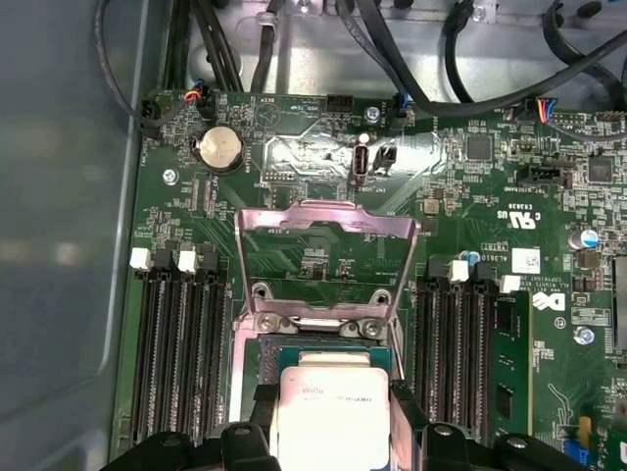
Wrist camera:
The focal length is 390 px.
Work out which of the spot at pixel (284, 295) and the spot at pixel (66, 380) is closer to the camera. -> the spot at pixel (66, 380)
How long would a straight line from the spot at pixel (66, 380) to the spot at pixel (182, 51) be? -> approx. 16.8 cm
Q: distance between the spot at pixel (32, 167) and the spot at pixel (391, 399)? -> approx. 14.6 cm
